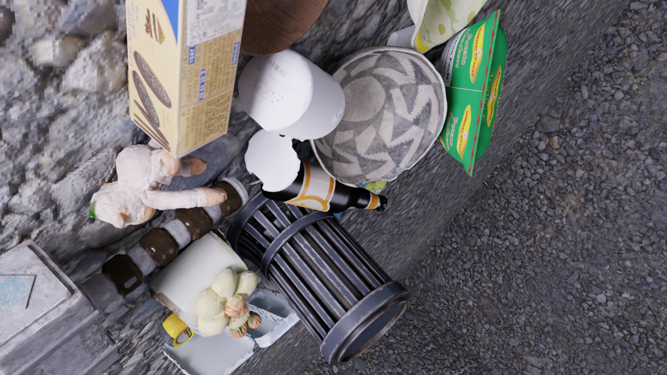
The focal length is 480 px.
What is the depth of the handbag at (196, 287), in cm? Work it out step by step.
Edges: (230, 246), (172, 312)
Actual size ≈ 11.7 cm
Apparent size = √((230 - 172)² + (312 - 246)²) = 88 px
Depth = focal length · actual size / apparent size = 480 · 11.7 / 88 = 63.8 cm
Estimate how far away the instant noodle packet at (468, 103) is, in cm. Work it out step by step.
Edges: (495, 10), (469, 176)
Actual size ≈ 24.1 cm
Apparent size = √((495 - 469)² + (176 - 10)²) = 168 px
Depth = focal length · actual size / apparent size = 480 · 24.1 / 168 = 68.9 cm
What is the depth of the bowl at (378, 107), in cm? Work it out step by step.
Edges: (378, 46), (378, 181)
Actual size ≈ 16.7 cm
Apparent size = 181 - 46 = 135 px
Depth = focal length · actual size / apparent size = 480 · 16.7 / 135 = 59.4 cm
